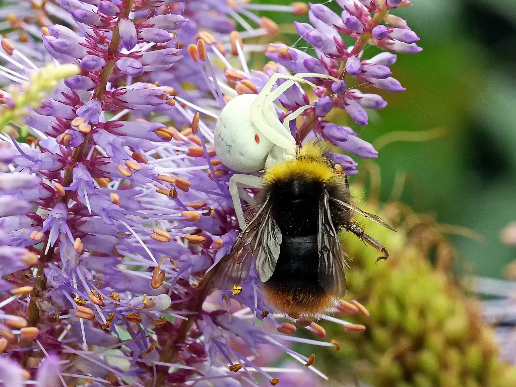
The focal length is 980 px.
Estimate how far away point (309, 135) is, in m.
0.085
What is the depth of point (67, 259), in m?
0.078
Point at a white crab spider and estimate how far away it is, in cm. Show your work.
Location: (257, 134)
Edges: (238, 222), (287, 74)
Span in pixels = sqrt((287 - 238)^2 + (222 - 74)^2) = 156 px
Physical span ≈ 1.3 cm
Distance = focal length * physical span / span in pixels = 980 * 1.3 / 156 = 8.2 cm
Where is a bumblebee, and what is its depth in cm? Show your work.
Location: (299, 235)
Edges: (274, 306), (326, 147)
Span in pixels = sqrt((326 - 274)^2 + (306 - 147)^2) = 167 px
Physical span ≈ 1.4 cm
Distance = focal length * physical span / span in pixels = 980 * 1.4 / 167 = 8.2 cm
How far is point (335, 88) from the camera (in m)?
0.080
